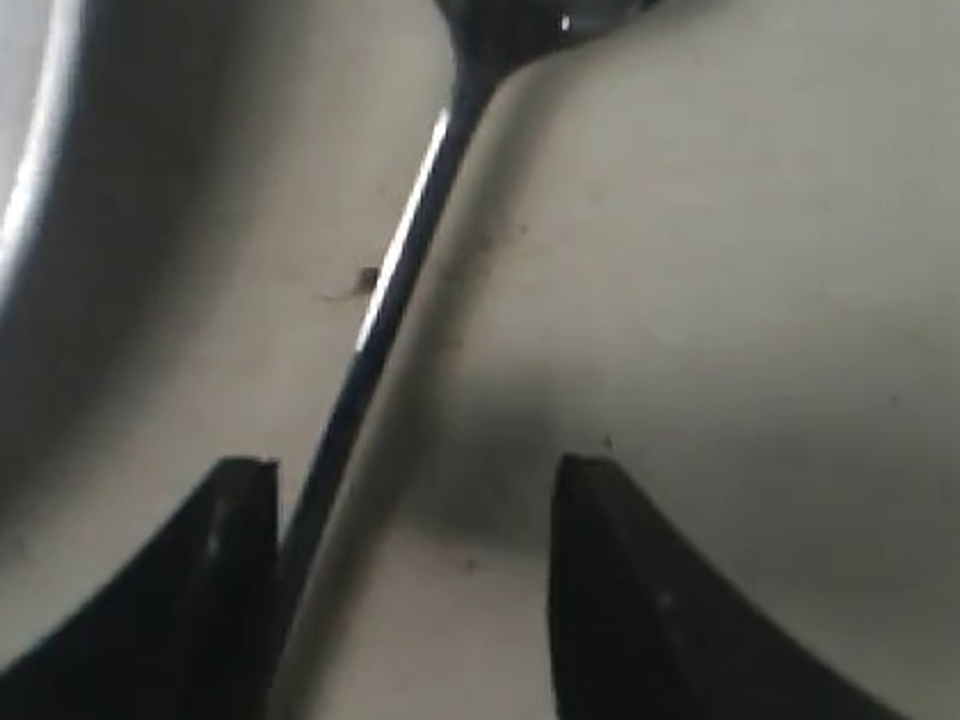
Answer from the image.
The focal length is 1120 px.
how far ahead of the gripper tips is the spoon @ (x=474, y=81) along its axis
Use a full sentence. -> Only counting the approach direction, the spoon @ (x=474, y=81) is forward of the fingertip plane by 0.6 in.
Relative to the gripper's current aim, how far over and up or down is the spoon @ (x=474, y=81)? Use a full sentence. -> The end effector points straight at the spoon @ (x=474, y=81) after shifting 0.2 in to the right and 1.8 in up.
